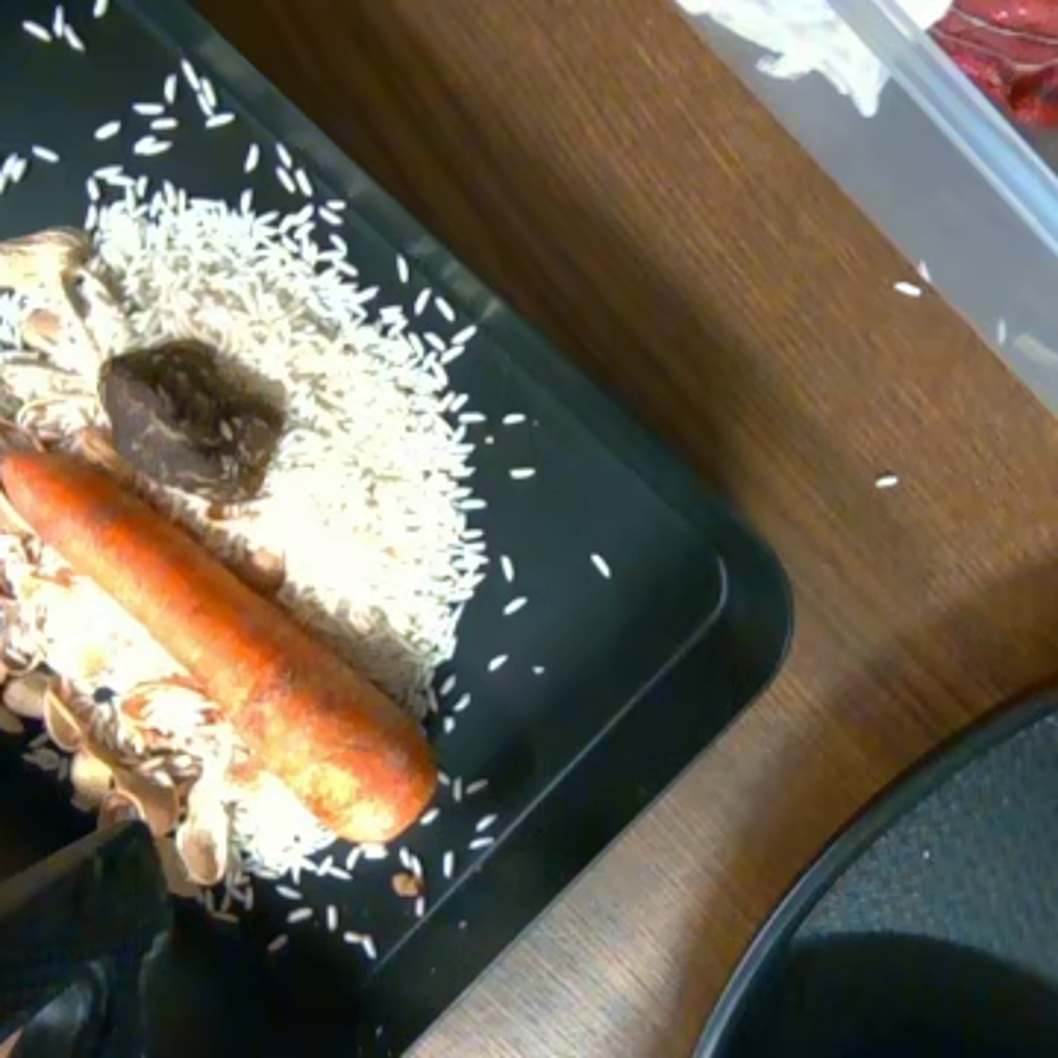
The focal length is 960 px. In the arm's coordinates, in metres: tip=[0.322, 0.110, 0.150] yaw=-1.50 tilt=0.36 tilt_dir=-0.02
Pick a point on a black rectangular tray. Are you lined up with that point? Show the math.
Black rectangular tray: pixel (645, 648)
Where the gripper would land: (617, 604)
Offset right in the image ~ 0.007 m
Offset up in the image ~ -0.012 m
Image right, in the arm's axes = (cos(yaw), sin(yaw)) = (cos(-1.50), sin(-1.50)) = (0.071, -0.997)
Image up, in the arm's axes = (-sin(yaw), cos(yaw)) = (0.997, 0.071)
Move = offset right * image right + offset up * image up = 0.007 * (0.071, -0.997) + (-0.012) * (0.997, 0.071) = (-0.011, -0.008) m
New position = tip + move = (0.322, 0.110) + (-0.011, -0.008) = (0.311, 0.102) m
Distance to move = sqrt((-0.011)**2 + (-0.008)**2) = 0.014 m
Lined up (within 0.02 m)? 0.014 < 0.02, so yes
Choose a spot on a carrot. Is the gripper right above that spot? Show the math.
Carrot: pixel (330, 736)
Where the gripper would land: (617, 604)
Offset right in the image ~ -0.067 m
Offset up in the image ~ -0.026 m
Image right, in the arm's axes = (cos(yaw), sin(yaw)) = (cos(-1.50), sin(-1.50)) = (0.071, -0.997)
Image up, in the arm's axes = (-sin(yaw), cos(yaw)) = (0.997, 0.071)
Move = offset right * image right + offset up * image up = -0.067 * (0.071, -0.997) + (-0.026) * (0.997, 0.071) = (-0.031, 0.065) m
New position = tip + move = (0.322, 0.110) + (-0.031, 0.065) = (0.291, 0.175) m
Distance to move = sqrt((-0.031)**2 + 0.065**2) = 0.072 m
Lined up (within 0.02 m)? 0.072 >= 0.02, so no
